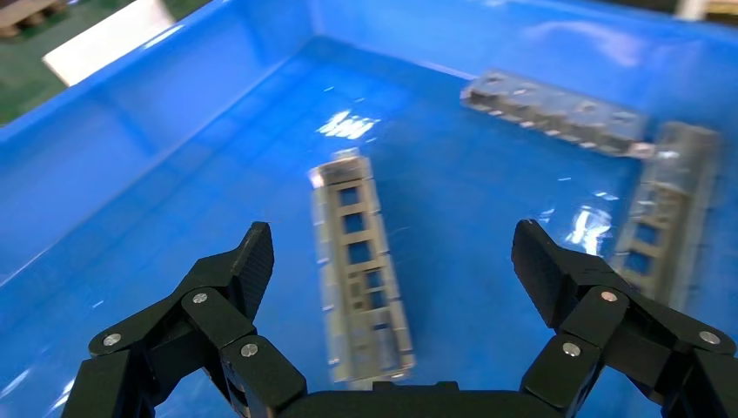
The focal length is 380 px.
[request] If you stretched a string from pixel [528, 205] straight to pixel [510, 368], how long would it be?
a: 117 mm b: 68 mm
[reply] a: 117 mm
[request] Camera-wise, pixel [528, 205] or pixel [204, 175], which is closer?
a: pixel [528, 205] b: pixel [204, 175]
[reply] a: pixel [528, 205]
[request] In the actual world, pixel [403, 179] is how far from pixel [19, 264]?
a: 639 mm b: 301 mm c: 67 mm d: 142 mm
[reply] b: 301 mm
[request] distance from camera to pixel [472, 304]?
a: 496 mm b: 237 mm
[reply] b: 237 mm
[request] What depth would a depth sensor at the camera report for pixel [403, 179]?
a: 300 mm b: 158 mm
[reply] a: 300 mm
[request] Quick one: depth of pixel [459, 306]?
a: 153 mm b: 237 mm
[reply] b: 237 mm
